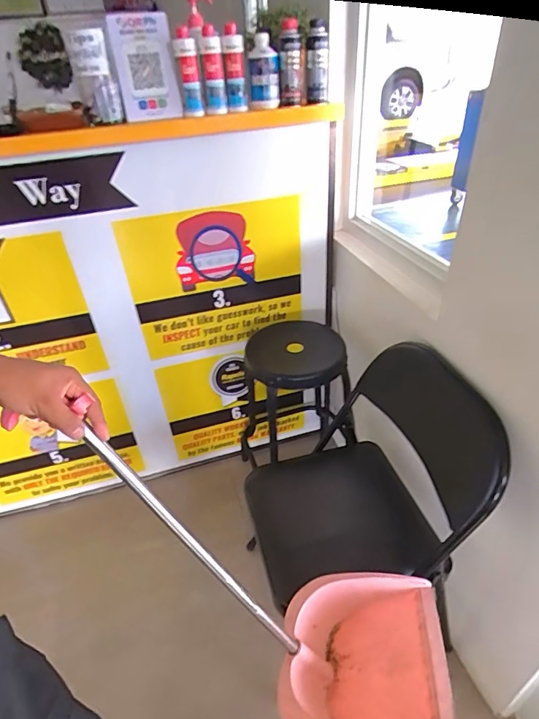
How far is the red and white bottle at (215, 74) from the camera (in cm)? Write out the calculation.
Endpoints: (207, 23), (217, 114)
Real span ≈ 20.7 cm
Span in pixels = sqrt((217 - 207)^2 + (114 - 23)^2) = 92 px
Focal length ≈ 420 px
Distance = focal length * real span / span in pixels = 420 * 20.7 / 92 = 94.5 cm
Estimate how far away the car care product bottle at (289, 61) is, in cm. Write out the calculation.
Endpoints: (290, 16), (290, 106)
Real span ≈ 20.3 cm
Span in pixels = 106 - 16 = 90 px
Distance = focal length * real span / span in pixels = 420 * 20.3 / 90 = 94.7 cm
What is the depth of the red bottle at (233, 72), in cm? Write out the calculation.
Endpoints: (230, 22), (238, 112)
Real span ≈ 20.4 cm
Span in pixels = sqrt((238 - 230)^2 + (112 - 22)^2) = 90 px
Distance = focal length * real span / span in pixels = 420 * 20.4 / 90 = 95.2 cm
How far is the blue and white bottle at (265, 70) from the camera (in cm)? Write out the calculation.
Endpoints: (261, 31), (265, 109)
Real span ≈ 17.3 cm
Span in pixels = sqrt((265 - 261)^2 + (109 - 31)^2) = 78 px
Distance = focal length * real span / span in pixels = 420 * 17.3 / 78 = 93.2 cm
